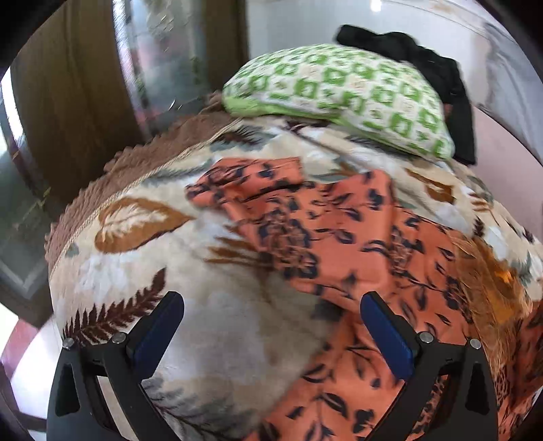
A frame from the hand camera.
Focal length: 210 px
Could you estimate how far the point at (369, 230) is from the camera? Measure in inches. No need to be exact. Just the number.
8
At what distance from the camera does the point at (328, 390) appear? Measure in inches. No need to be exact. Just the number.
5
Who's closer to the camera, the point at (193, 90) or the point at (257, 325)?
point at (257, 325)
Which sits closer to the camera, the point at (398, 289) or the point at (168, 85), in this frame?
point at (398, 289)
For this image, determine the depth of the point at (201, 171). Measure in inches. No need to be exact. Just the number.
13
